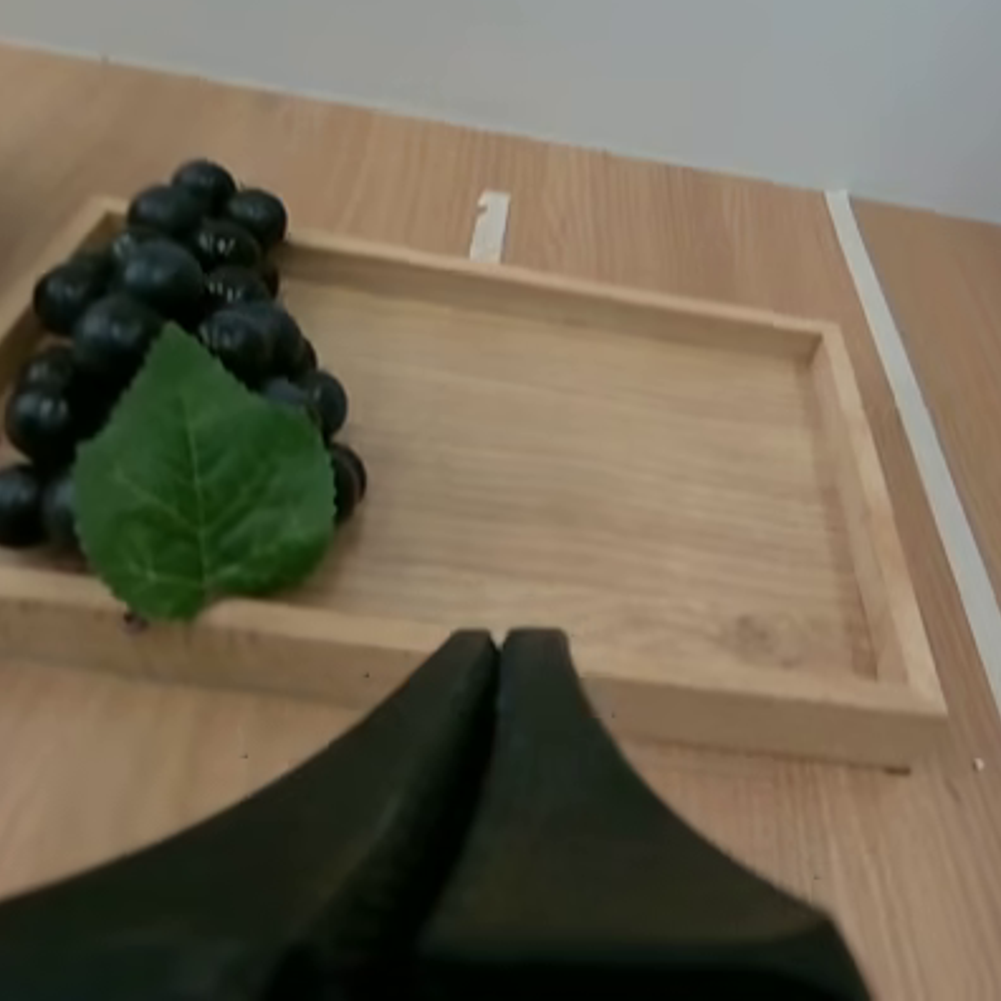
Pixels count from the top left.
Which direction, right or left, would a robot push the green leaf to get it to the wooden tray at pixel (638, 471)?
right
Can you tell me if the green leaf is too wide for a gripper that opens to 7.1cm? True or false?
False.
